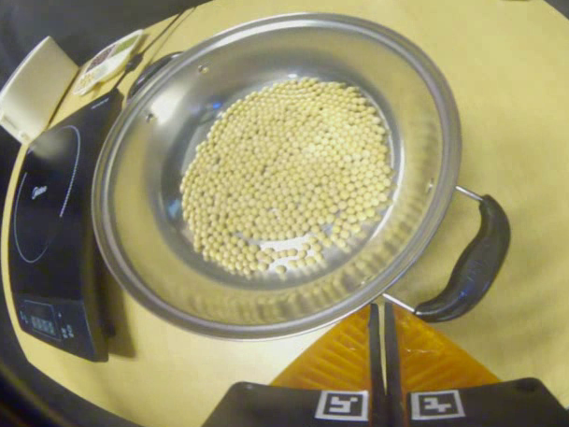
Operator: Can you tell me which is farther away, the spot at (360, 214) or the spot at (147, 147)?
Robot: The spot at (147, 147) is further away.
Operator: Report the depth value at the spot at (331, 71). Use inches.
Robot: The spot at (331, 71) sits about 9.8 inches away.
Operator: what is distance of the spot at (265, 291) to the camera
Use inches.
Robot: Somewhere near 8.6 inches.
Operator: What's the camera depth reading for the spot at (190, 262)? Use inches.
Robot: 9.7 inches.
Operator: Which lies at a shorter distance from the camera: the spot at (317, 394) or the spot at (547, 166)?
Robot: The spot at (317, 394), it seems.
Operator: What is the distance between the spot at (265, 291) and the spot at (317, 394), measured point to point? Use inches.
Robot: Roughly 5.8 inches.
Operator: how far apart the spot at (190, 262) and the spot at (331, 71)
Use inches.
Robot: Around 9.0 inches, point to point.
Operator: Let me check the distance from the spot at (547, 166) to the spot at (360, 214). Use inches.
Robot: Roughly 7.0 inches in a straight line.
